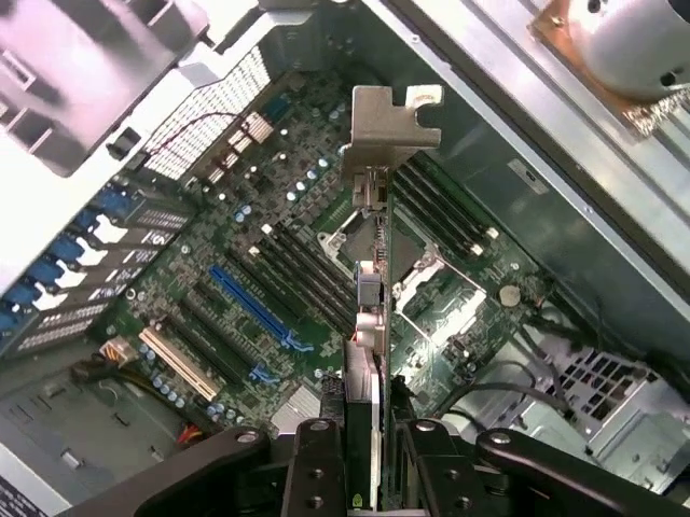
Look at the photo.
Question: Find the distance between the silver end bracket at pixel <389, 119> and the camera. Answer in a sentence.
Answer: The silver end bracket at pixel <389, 119> is at a depth of 11.5 centimeters.

Question: What's the 3D distance the silver end bracket at pixel <389, 119> to the green motherboard at pixel <204, 253>? Answer in a sentence.
Answer: A straight line from the silver end bracket at pixel <389, 119> to the green motherboard at pixel <204, 253> would be 30.3 centimeters long.

Question: Can you see whether the surface at <237, 382> or the surface at <308, 483> is farther from the camera? Answer in a sentence.
Answer: Comparing how far the surface at <237, 382> and the surface at <308, 483> are from the camera, the farther is the surface at <237, 382>.

Question: Say the depth of the green motherboard at pixel <204, 253>. Answer in a sentence.
Answer: The camera depth at the green motherboard at pixel <204, 253> is 38.3 centimeters.

Question: quick check: the surface at <192, 222> or the surface at <479, 155> closer to cam? Answer in a sentence.
Answer: Of the surface at <192, 222> and the surface at <479, 155>, the shallower in depth is the surface at <479, 155>.

Question: How do the surface at <339, 495> and the surface at <297, 367> compare, which is closer to the camera? Answer in a sentence.
Answer: The nearer to the camera, of the surface at <339, 495> and the surface at <297, 367>, is the surface at <339, 495>.

Question: Taking depth into account, what's the distance between the surface at <308, 483> and the surface at <192, 222>? Answer in a sentence.
Answer: Going straight from the surface at <308, 483> to the surface at <192, 222> covers 33.9 centimeters.

Question: What's the depth to the surface at <80, 322>? Answer in a sentence.
Answer: From the lens, the surface at <80, 322> is about 34.7 centimeters away.

